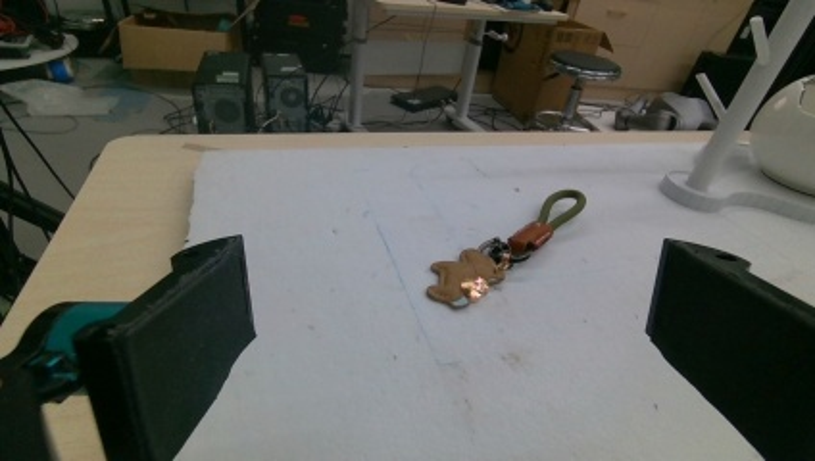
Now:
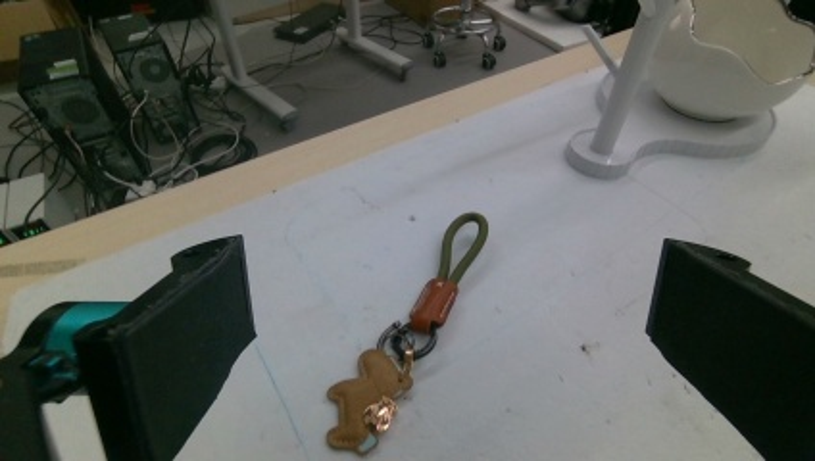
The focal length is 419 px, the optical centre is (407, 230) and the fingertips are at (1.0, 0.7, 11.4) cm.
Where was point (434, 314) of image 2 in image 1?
[531, 239]
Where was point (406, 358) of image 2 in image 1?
[503, 259]
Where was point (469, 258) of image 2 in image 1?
[566, 217]
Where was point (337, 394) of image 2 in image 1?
[439, 267]
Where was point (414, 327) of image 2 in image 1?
[511, 245]
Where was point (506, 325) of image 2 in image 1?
[591, 270]
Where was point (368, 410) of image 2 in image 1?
[464, 281]
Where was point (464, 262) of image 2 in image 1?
[561, 218]
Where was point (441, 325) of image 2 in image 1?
[535, 249]
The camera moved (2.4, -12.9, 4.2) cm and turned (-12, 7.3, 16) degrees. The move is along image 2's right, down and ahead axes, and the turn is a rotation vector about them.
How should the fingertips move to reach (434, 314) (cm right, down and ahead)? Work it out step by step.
Same point in image 1: (531, 239)
Lens distortion: small
Corrected for the turn = (531, 239) rotated by (12, -7.3, -16) degrees = (463, 125)
Shift in y = 125 - 314 = -189 px
Pixels from centre = 125 - 230 = -105 px
Depth = (focal length · move down - pixels from centre · move ahead) / shift = (419 · (-12.9) - (-105) · 4.2) / (-189) = (-5405.1 - (-441)) / (-189) = -4964.1 / (-189) = 26.3 cm
Right of the camera = (x - centre x) · depth / focal length = (434 - 407) · 26.3 / 419 = 1.7 cm
Down from the camera = (y - centre y) · depth / focal length = (314 - 230) · 26.3 / 419 = 5.3 cm
From the fingertips = (right, down, depth) - fingertips = (1.7, 5.3, 26.3) - (1.0, 0.7, 11.4) = (0.7, 4.6, 14.9) cm
Between the fingers? no
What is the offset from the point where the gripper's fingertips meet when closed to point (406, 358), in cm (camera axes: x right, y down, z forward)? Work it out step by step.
Same point in image 1: (503, 259)
Lens distortion: small
Corrected for the turn = (503, 259) rotated by (12, -7.3, -16) degrees = (442, 152)
Shift in y = 152 - 358 = -206 px
Pixels from centre = 152 - 230 = -78 px
Depth = (focal length · move down - pixels from centre · move ahead) / shift = (419 · (-12.9) - (-78) · 4.2) / (-206) = (-5405.1 - (-327.6)) / (-206) = -5077.5 / (-206) = 24.6 cm
Right of the camera = (x - centre x) · depth / focal length = (406 - 407) · 24.6 / 419 = -0.1 cm
Down from the camera = (y - centre y) · depth / focal length = (358 - 230) · 24.6 / 419 = 7.5 cm
From the fingertips = (right, down, depth) - fingertips = (-0.1, 7.5, 24.6) - (1.0, 0.7, 11.4) = (-1.1, 6.8, 13.2) cm
Between the fingers? no
